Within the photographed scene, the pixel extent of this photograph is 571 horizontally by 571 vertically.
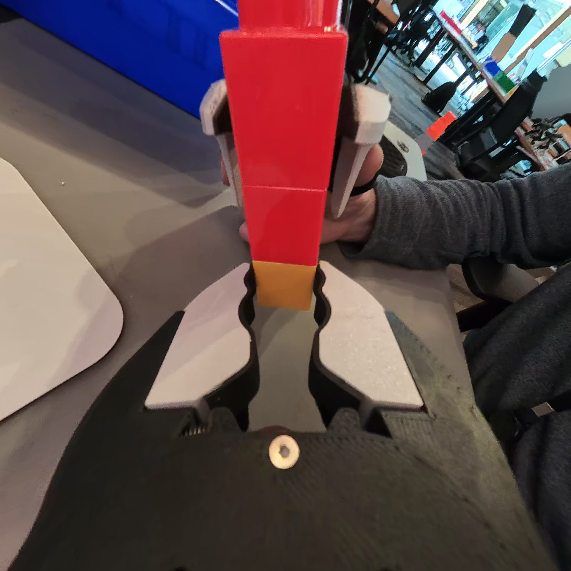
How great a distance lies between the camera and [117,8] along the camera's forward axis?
7.83 inches

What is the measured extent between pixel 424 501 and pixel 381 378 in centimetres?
2.8

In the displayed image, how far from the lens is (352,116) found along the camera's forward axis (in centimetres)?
8.1

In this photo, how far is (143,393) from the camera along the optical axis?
6.4 centimetres

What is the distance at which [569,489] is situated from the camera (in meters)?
0.210

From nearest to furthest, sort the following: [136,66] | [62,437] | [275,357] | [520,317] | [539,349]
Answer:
[62,437] < [275,357] < [136,66] < [539,349] < [520,317]

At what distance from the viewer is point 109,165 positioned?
19.7 cm

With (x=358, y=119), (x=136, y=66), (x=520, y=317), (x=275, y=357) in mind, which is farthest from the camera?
(x=520, y=317)

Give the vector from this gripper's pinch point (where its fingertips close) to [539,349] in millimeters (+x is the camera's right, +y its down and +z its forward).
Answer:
(272, 79, 114)

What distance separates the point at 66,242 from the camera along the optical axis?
15.6 centimetres

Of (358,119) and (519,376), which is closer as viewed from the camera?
(358,119)

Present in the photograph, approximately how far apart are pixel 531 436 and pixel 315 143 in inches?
13.72

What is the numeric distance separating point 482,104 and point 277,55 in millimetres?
4399

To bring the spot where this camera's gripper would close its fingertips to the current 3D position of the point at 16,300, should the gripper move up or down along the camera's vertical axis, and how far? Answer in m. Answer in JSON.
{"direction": "down", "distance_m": 0.019}

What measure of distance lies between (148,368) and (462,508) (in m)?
0.078

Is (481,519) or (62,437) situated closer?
(481,519)

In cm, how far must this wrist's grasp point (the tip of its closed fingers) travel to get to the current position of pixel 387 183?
20.3

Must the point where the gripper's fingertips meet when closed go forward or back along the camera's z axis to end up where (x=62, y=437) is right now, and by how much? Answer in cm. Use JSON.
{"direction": "back", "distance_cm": 2.0}

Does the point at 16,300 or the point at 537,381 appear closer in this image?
the point at 16,300

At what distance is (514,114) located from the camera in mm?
1871

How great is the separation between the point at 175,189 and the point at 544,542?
0.461 meters

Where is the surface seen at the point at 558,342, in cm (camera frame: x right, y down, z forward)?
(28.0, 5.9, 24.6)

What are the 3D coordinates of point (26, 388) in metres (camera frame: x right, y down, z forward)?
(-0.131, 0.052, 0.122)

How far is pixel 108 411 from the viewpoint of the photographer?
0.060 m

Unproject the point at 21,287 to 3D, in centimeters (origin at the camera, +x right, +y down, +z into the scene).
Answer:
(-15.1, 0.1, 13.7)

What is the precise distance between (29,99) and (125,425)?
0.278 metres

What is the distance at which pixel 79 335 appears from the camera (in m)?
0.140
